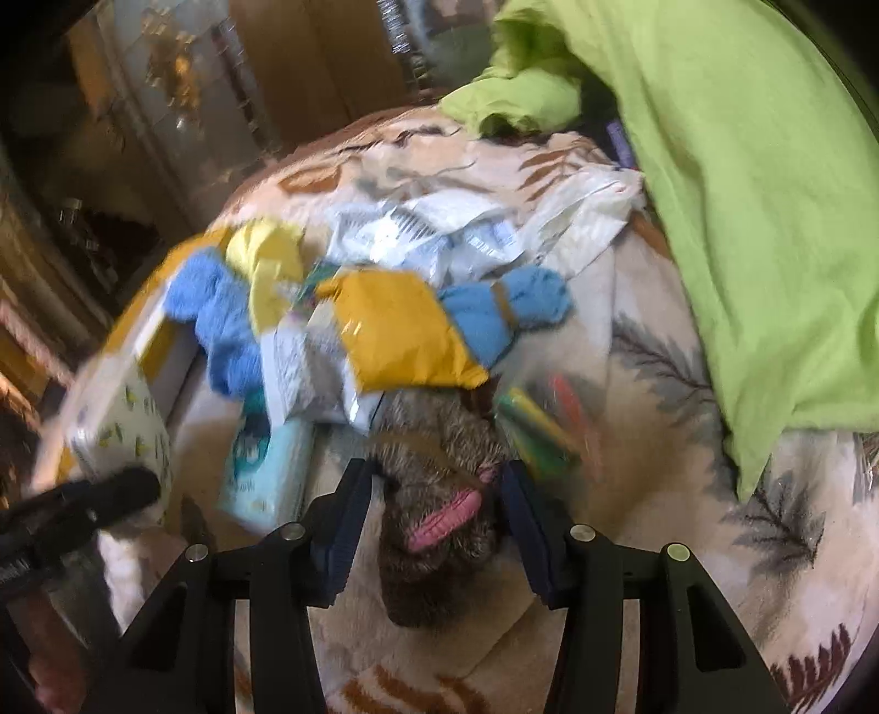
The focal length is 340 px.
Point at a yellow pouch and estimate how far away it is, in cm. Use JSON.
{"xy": [395, 328], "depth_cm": 15.9}
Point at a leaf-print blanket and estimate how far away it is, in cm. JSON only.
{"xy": [651, 358], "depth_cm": 16.4}
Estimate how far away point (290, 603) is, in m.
0.05
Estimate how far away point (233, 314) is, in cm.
19.1
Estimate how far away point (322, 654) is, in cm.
10.8
